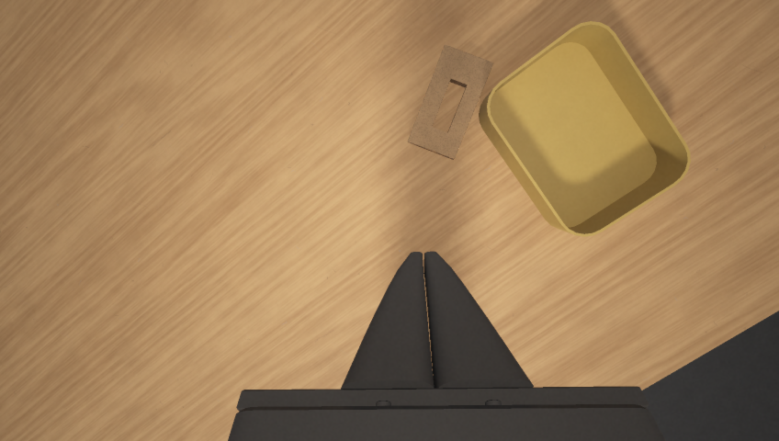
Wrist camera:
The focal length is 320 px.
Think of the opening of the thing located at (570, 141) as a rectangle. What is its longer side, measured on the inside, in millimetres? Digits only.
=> 170
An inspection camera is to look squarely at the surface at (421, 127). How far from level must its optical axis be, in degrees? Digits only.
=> 90
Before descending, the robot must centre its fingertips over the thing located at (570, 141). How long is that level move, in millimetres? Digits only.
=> 175
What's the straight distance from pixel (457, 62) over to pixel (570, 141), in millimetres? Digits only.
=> 146
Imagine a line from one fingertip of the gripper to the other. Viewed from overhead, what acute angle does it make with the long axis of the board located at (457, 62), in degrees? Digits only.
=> 67
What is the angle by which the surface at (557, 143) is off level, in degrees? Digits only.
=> 0
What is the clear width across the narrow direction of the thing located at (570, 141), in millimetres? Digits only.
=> 125
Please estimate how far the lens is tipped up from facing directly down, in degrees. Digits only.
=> 9
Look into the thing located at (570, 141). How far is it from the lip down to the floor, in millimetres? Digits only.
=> 39
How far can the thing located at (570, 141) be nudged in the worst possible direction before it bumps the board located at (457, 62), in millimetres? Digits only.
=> 5
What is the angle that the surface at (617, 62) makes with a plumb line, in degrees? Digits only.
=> 0
